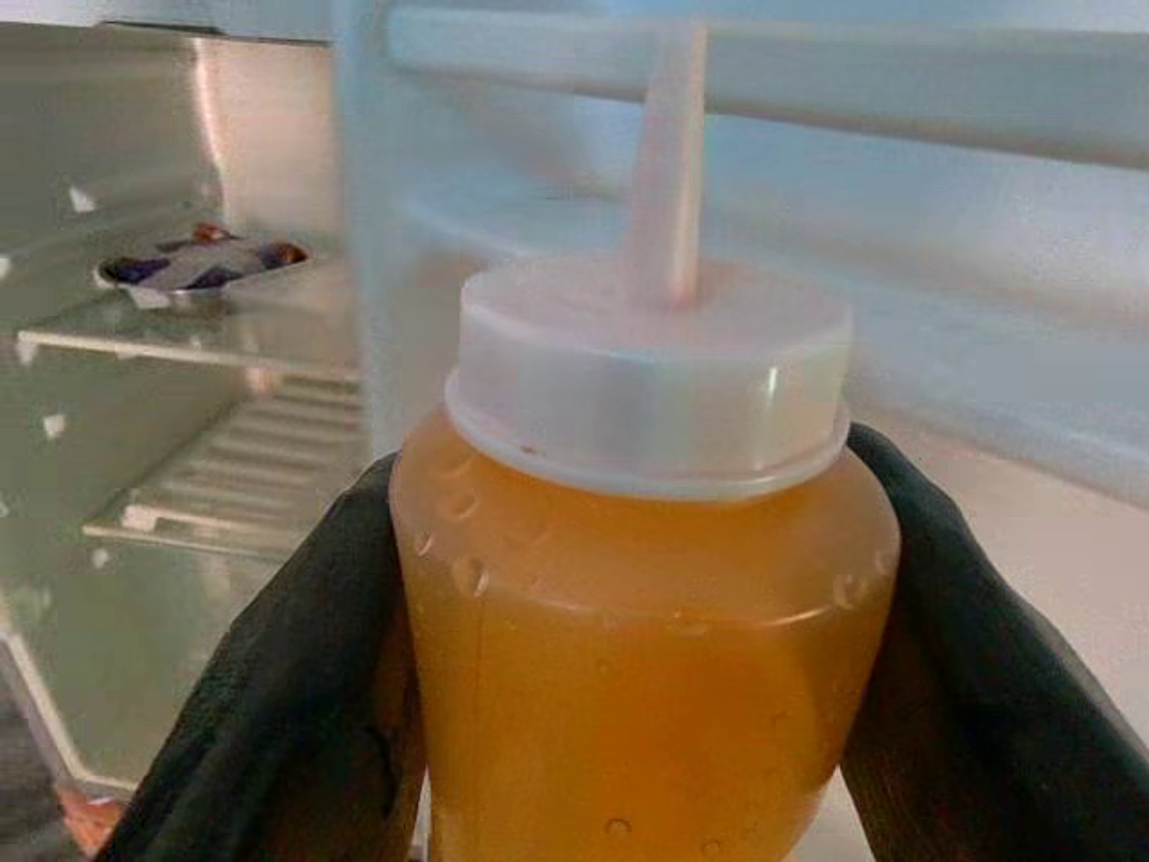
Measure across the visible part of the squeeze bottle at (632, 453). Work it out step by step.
True size ≈ 4.3 cm
Edge pixels: (394, 481), (845, 428)
Apparent size = √((845 - 394)² + (481 - 428)²) = 454 px
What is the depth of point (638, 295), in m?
0.064
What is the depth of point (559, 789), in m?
0.064
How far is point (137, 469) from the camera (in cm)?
64.1
